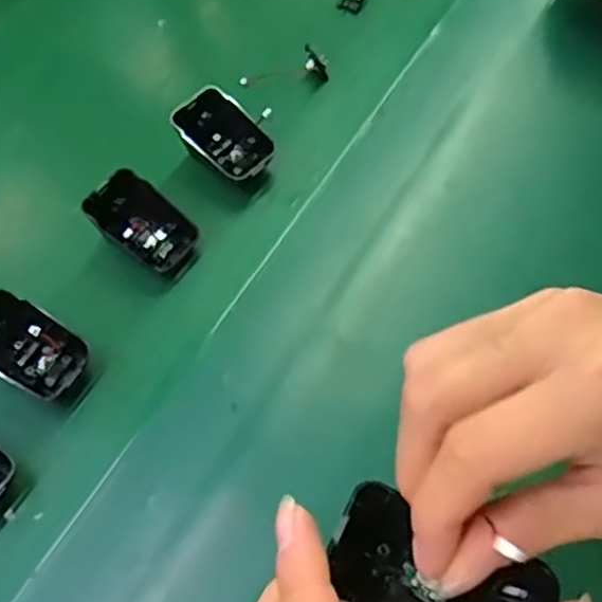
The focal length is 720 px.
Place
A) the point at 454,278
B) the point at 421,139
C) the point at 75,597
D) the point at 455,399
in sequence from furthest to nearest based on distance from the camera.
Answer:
the point at 421,139, the point at 454,278, the point at 75,597, the point at 455,399

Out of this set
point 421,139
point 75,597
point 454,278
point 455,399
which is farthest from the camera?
point 421,139

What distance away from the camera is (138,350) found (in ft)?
1.53

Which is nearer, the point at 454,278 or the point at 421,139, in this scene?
the point at 454,278

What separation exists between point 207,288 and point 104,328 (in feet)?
0.24

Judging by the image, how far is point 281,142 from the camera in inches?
20.99

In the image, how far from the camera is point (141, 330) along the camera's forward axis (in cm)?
47.1

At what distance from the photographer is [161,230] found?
469 millimetres

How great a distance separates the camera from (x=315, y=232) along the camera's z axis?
0.48m

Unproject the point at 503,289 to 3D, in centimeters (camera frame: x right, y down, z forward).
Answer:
(12.3, -0.7, 43.5)

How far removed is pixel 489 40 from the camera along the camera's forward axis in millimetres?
576

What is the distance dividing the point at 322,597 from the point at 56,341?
27.8 cm

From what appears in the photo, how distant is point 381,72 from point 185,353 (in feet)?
0.94

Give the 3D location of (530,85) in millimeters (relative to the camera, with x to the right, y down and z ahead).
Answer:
(177, -167, 553)

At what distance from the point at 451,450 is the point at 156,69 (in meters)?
0.76

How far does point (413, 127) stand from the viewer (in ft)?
1.69

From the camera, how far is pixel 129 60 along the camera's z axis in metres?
0.83

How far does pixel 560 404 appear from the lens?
187 mm

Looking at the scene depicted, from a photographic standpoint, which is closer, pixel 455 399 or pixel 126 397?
pixel 455 399

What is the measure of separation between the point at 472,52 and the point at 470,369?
0.43 m

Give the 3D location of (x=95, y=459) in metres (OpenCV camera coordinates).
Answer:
(-0.124, 0.096, 0.436)

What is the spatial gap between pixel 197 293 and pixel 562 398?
316mm

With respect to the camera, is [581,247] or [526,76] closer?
[581,247]
